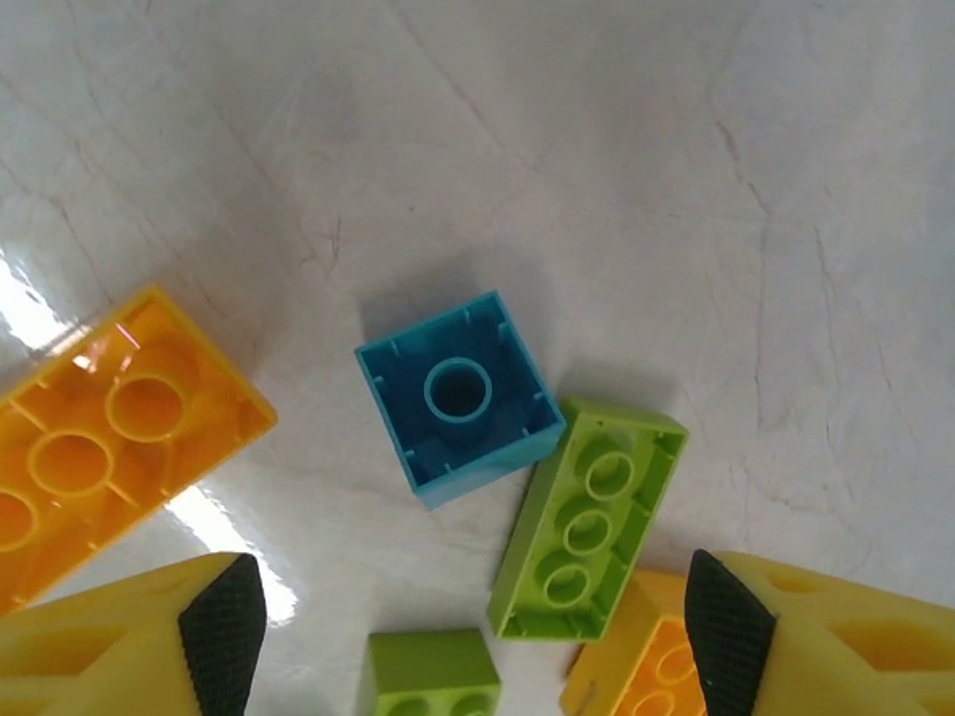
How much more forward travel do the fingers need to be level with the small blue brick at (458,397)? Round it. Say it as you would aloud.
=> four centimetres
Check the distance from my fingertips to the green brick at (591,519). Round it. Say it as you would aloud.
=> eight centimetres
